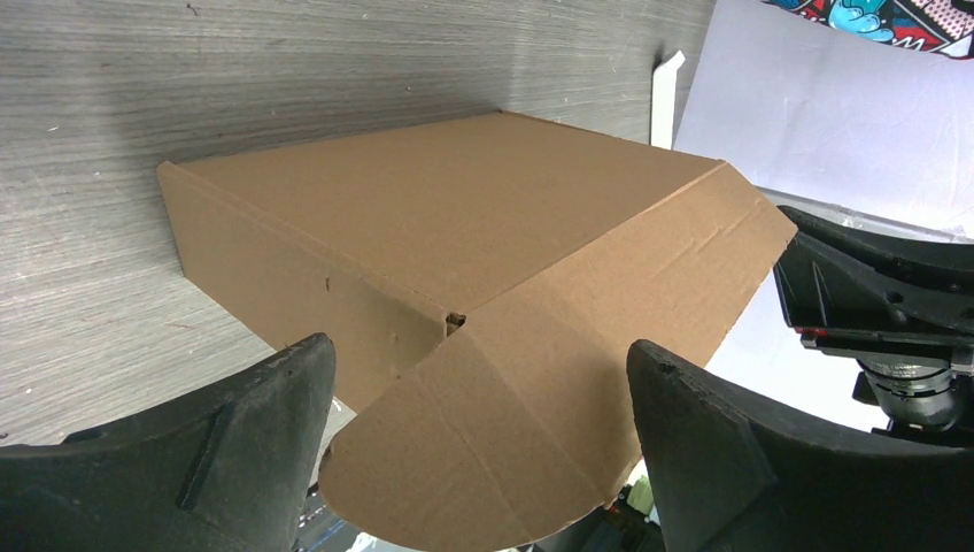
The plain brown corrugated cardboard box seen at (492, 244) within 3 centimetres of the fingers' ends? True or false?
False

